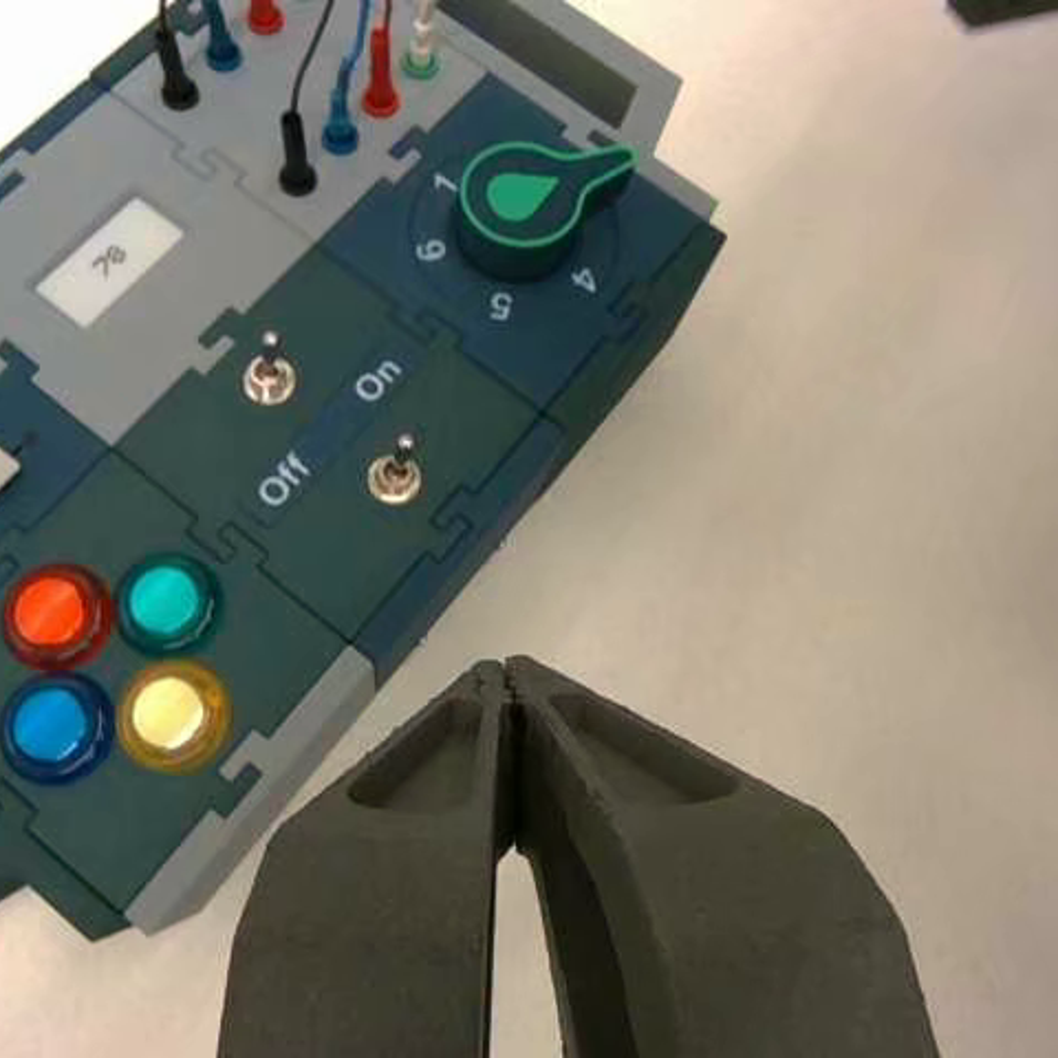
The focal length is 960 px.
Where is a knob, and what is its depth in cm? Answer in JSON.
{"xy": [532, 188], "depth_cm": 31.5}
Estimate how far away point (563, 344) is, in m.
0.32
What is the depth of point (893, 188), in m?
0.46
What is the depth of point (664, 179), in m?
0.34
